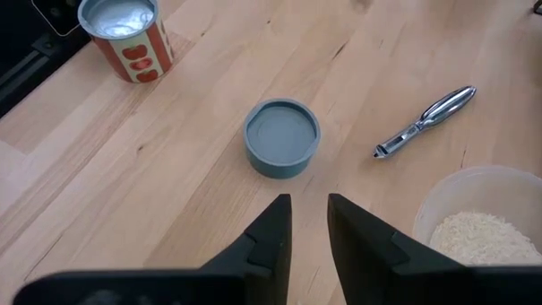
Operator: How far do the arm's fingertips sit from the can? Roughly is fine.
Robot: 244 millimetres from the fingertips.
